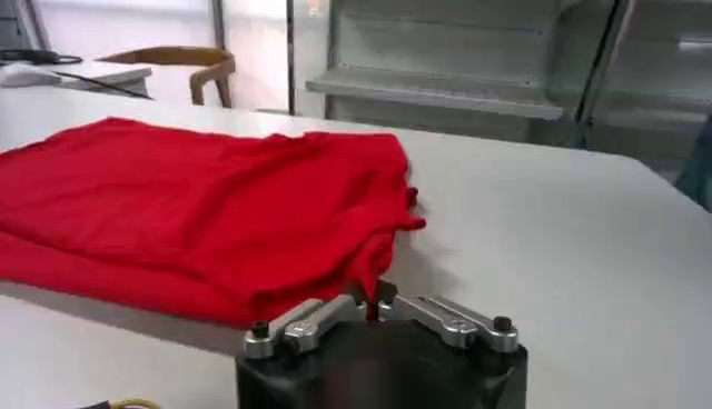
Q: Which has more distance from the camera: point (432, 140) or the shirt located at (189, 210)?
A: Point (432, 140)
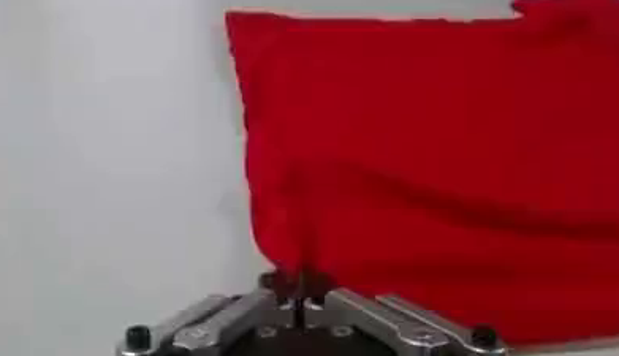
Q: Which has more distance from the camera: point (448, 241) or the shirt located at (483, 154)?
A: The shirt located at (483, 154)
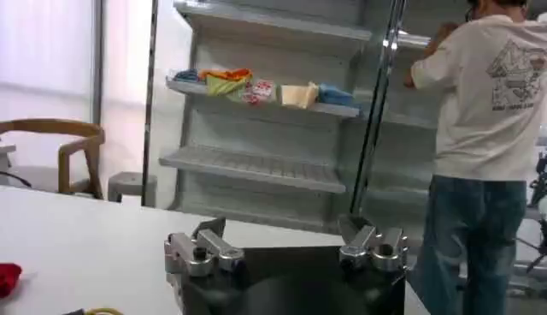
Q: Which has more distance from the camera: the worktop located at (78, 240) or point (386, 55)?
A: Point (386, 55)
